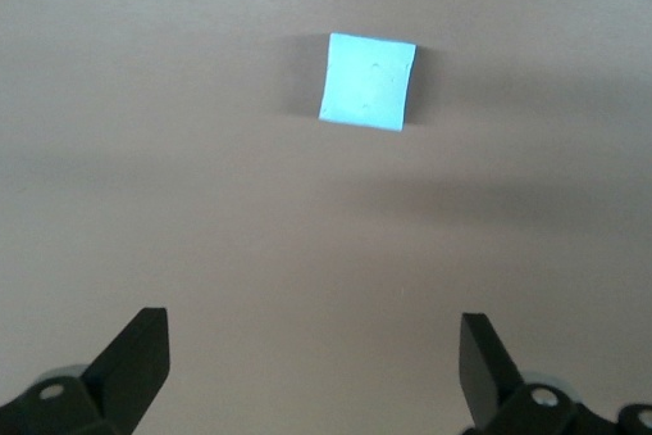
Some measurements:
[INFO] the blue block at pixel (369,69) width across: 6 cm
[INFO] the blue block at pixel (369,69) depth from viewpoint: 35 cm
